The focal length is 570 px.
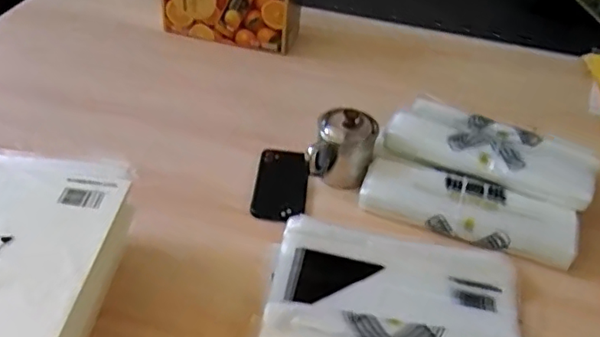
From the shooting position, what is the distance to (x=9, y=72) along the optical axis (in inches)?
34.89

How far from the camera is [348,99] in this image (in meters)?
1.076

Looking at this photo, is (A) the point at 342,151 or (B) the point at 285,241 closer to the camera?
(B) the point at 285,241

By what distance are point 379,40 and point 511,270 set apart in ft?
1.984

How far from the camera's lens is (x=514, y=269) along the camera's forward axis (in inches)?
29.32

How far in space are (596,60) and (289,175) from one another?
0.715 meters

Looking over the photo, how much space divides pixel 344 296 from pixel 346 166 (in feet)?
0.735

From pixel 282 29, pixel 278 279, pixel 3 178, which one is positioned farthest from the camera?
pixel 282 29

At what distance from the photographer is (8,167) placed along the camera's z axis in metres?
0.641

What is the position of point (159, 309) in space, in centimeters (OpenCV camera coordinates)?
(-17.8, 17.9, 72.3)

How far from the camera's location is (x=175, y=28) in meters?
1.094

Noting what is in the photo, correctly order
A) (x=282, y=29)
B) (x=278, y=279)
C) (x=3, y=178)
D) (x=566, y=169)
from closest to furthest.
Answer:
(x=3, y=178) → (x=278, y=279) → (x=566, y=169) → (x=282, y=29)

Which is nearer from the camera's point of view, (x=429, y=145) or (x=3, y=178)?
(x=3, y=178)

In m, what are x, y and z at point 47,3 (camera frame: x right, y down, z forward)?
(-0.408, -0.267, 0.922)

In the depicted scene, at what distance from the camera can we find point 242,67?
107.4cm

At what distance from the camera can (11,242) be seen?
1.810 ft

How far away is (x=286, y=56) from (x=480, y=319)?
657mm

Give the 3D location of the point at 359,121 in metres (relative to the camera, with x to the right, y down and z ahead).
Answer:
(0.086, -0.069, 0.830)

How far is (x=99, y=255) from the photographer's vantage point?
56.3cm

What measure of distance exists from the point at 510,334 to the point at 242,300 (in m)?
0.326

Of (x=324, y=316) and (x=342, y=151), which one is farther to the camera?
(x=342, y=151)

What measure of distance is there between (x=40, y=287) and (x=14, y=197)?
128mm

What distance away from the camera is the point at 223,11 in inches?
42.82
